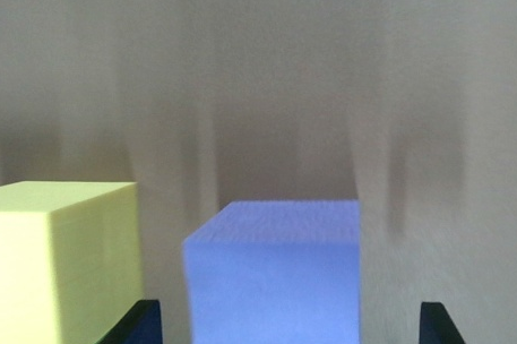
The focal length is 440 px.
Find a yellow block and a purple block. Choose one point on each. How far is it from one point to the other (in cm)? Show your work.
Yellow block: at (46, 258), depth ≈ 15.2 cm
Purple block: at (273, 266), depth ≈ 13.8 cm
Offset in the image plane ≈ 8.1 cm
Depth offset = 15.2 - 13.8 = 1.4 cm
Total distance = √(offset in the image plane² + depth offset²) = √(8.1² + 1.4²) = 8.2 cm
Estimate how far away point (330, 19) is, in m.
0.192
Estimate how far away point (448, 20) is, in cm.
18.7
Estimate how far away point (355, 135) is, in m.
0.197
